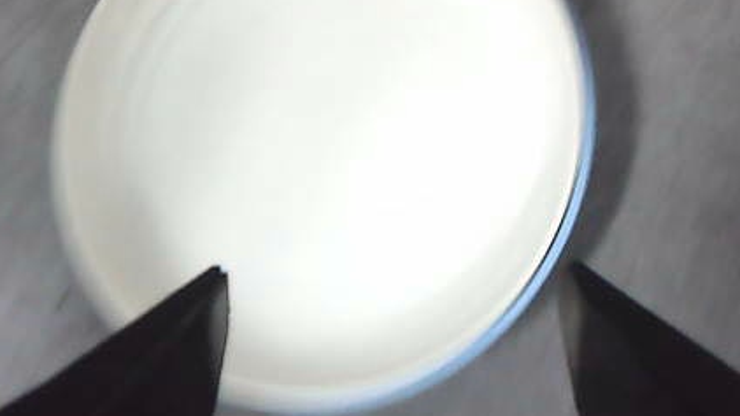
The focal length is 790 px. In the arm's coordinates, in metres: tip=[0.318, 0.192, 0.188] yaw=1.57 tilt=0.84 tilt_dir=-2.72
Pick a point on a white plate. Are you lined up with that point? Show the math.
White plate: pixel (328, 86)
Going straight down, the gripper lands at: (594, 358)
Gap right in the picture ≈ -0.092 m
Gap up in the picture ≈ 0.104 m
Picture right, in the arm's axes = (cos(yaw), sin(yaw)) = (cos(1.57), sin(1.57)) = (0.001, 1.000)
Picture up, in the arm's axes = (-sin(yaw), cos(yaw)) = (-1.000, 0.001)
Move = gap right × picture right + gap up × picture up = -0.092 × (0.001, 1.000) + 0.104 × (-1.000, 0.001) = (-0.104, -0.092) m
New position = tip + move = (0.318, 0.192) + (-0.104, -0.092) = (0.214, 0.100) m
Length of the move = √((-0.104)² + (-0.092)²) = 0.139 m
Lined up (within 0.02 m)? 0.139 ≥ 0.02, so no
